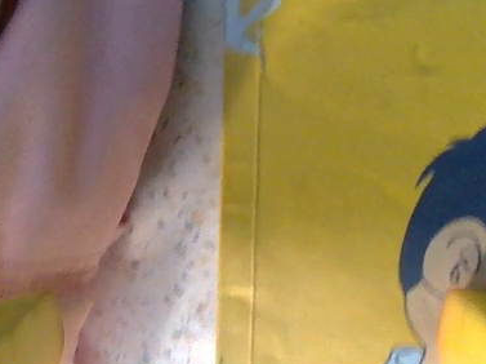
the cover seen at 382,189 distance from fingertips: 0.03 m
